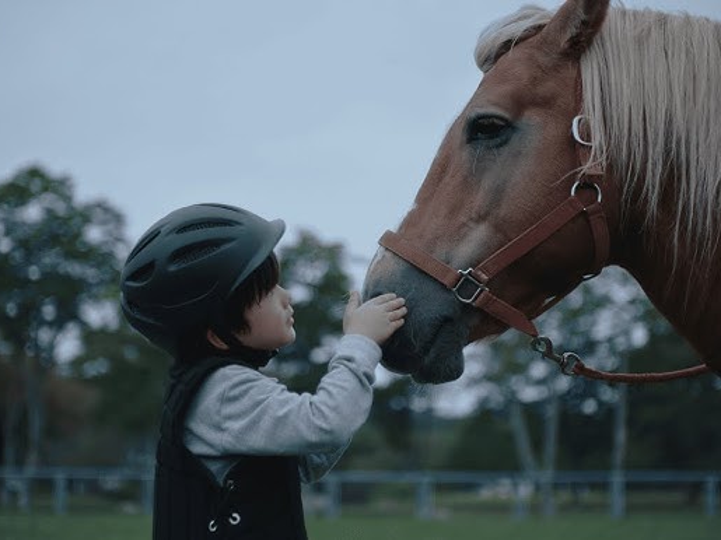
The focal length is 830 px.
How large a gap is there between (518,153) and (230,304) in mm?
890

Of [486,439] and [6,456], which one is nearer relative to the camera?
[6,456]

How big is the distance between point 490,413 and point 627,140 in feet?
154

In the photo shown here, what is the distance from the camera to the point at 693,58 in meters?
2.32

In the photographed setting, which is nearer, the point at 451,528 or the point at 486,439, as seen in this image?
the point at 451,528

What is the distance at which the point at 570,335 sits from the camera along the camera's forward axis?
37.9 meters

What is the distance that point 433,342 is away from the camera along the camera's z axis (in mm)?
2244

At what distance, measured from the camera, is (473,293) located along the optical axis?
223cm

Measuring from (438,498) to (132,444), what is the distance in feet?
89.9

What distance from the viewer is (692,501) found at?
77.8 ft

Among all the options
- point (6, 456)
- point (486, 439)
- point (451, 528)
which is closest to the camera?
point (451, 528)

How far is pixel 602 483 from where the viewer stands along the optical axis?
76.5 ft

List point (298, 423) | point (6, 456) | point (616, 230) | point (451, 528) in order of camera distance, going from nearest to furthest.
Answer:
point (298, 423) → point (616, 230) → point (451, 528) → point (6, 456)

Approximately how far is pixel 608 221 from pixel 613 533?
13441mm

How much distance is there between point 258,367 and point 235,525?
45 cm

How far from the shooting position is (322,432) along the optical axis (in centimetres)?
197

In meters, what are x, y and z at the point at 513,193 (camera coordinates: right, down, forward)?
(0.42, -0.21, 2.27)

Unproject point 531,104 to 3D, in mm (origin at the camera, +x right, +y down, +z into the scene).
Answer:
(475, -462, 2318)

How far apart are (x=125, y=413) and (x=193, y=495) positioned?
42.5 meters

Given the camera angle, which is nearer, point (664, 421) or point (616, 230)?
point (616, 230)

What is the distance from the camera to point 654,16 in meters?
2.45

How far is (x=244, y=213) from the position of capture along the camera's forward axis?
235cm

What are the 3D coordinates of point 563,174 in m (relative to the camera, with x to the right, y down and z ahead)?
(0.55, -0.26, 2.27)
